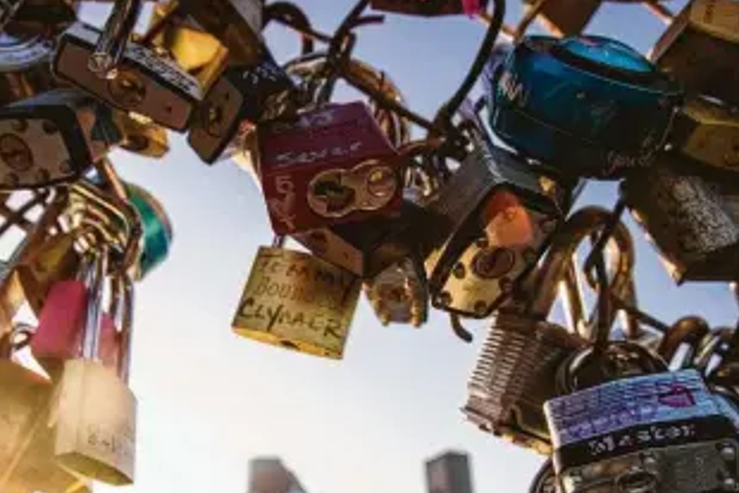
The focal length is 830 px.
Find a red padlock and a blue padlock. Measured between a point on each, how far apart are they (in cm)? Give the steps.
Red padlock: at (327, 167), depth ~ 21.3 cm
Blue padlock: at (582, 105), depth ~ 20.8 cm
Offset across the image ~ 6.5 cm
Depth offset = 21.3 - 20.8 = 0.5 cm
Total distance = sqrt(offset across the image**2 + depth offset**2) = sqrt(6.5**2 + 0.5**2) = 6.5 cm
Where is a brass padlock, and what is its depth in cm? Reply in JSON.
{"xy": [737, 48], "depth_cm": 22.3}
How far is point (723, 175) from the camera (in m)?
0.241
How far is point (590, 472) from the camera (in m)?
0.197
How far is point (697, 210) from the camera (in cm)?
23.1
